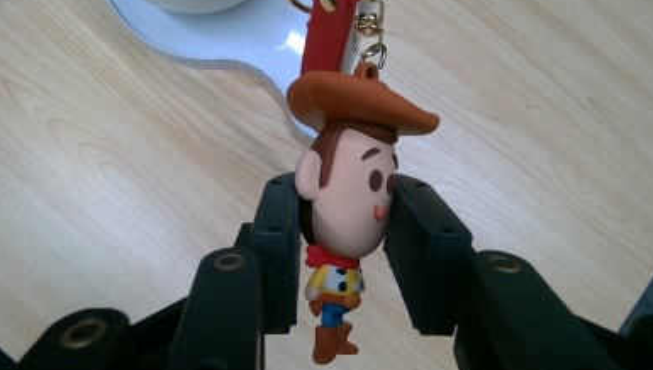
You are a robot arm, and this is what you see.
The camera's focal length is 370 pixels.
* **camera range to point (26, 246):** 0.253 m.
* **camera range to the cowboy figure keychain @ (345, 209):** 0.091 m.
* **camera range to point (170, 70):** 0.278 m.
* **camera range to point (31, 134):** 0.263 m.
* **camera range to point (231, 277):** 0.066 m.
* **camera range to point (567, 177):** 0.298 m.
